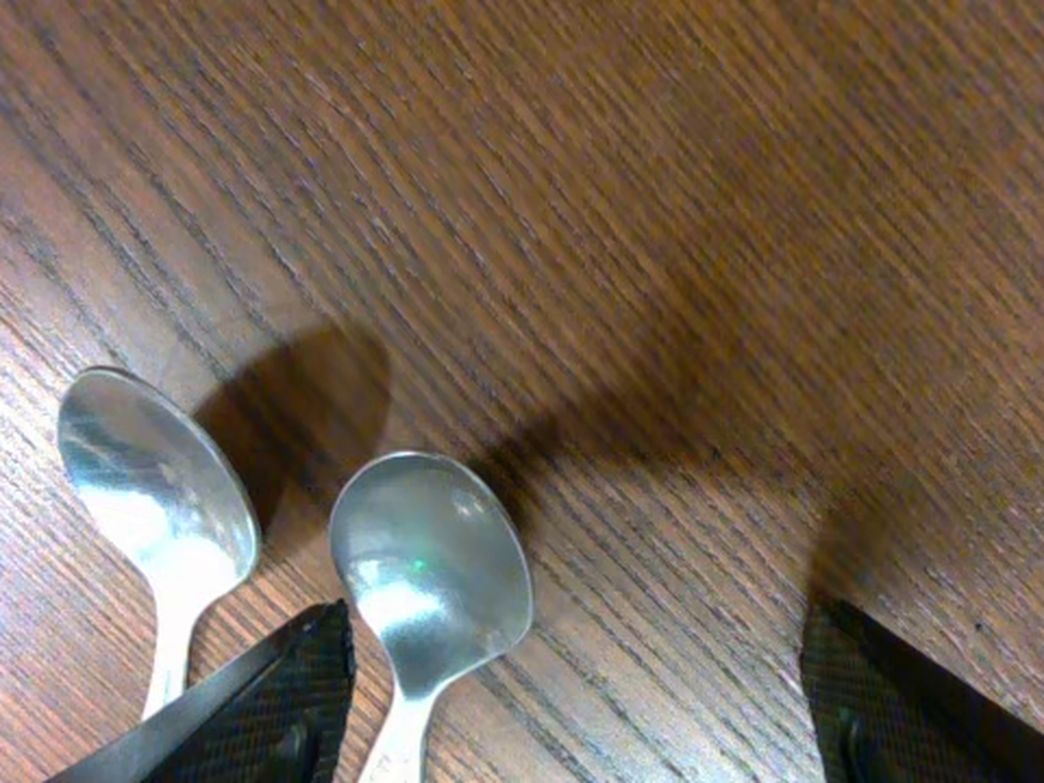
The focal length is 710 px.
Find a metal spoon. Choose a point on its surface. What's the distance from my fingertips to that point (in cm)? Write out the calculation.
Where the fingertips would meet: at (577, 643), depth ≈ 9.5 cm
Metal spoon: at (423, 542), depth ≈ 9.1 cm
Ahead = object depth − fingertip depth = 9.1 − 9.5 = -0.4 cm
Right of the fingertips ≈ -2.0 cm
Down from the fingertips ≈ -1.4 cm
Straight-line distance = √(ahead² + right² + down²) = √((-0.4)² + (-2.0)² + (-1.4)²) = 2.5 cm
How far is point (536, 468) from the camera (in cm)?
9.8
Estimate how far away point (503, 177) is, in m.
0.092
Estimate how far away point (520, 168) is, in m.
0.092
